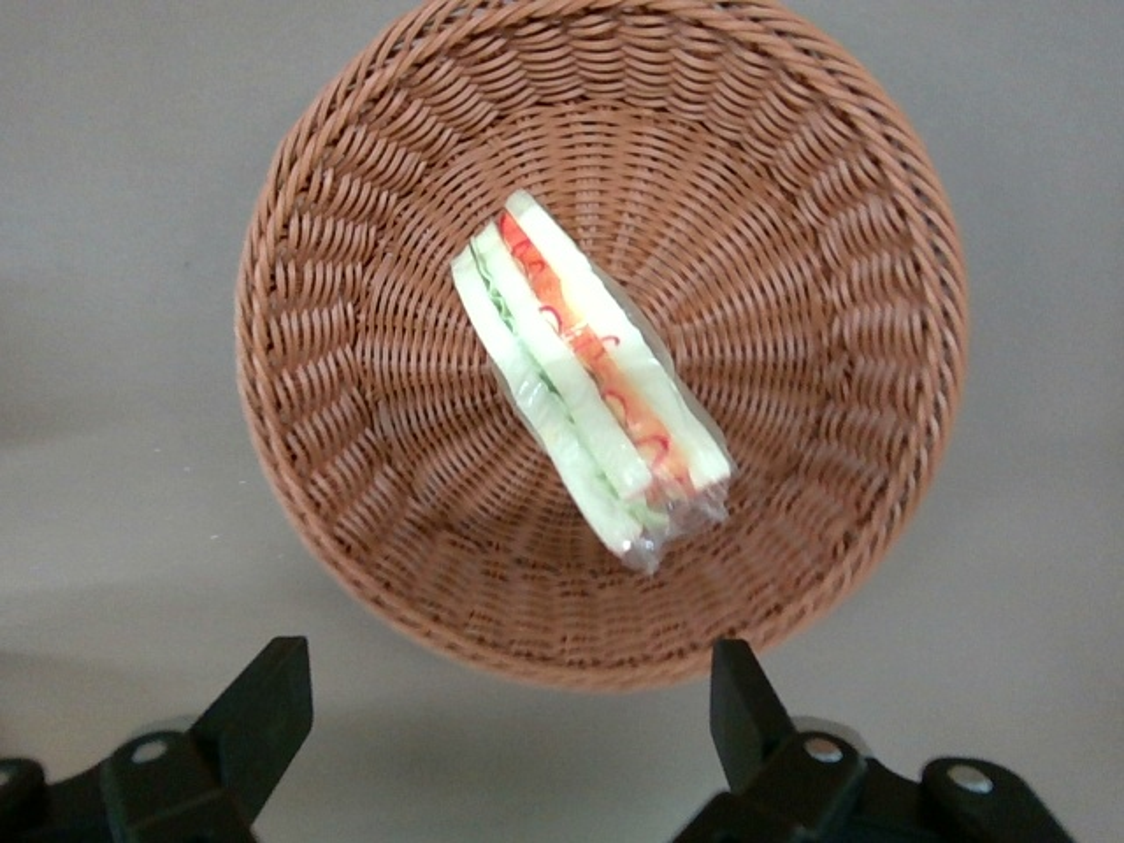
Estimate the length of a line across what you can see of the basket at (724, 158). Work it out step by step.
True span ≈ 28.9 cm
Edges: (237, 345), (965, 345)
Span in pixels = 965 - 237 = 728 px
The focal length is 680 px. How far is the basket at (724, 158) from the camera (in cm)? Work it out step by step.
Depth = focal length × true span / span in pixels = 680 × 28.9 / 728 = 27.0 cm
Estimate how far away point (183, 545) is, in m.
0.360
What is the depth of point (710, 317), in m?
0.304
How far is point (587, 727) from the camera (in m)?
0.379
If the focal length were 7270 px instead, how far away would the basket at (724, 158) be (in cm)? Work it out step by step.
Depth = focal length × true span / span in pixels = 7270 × 28.9 / 728 = 288.6 cm
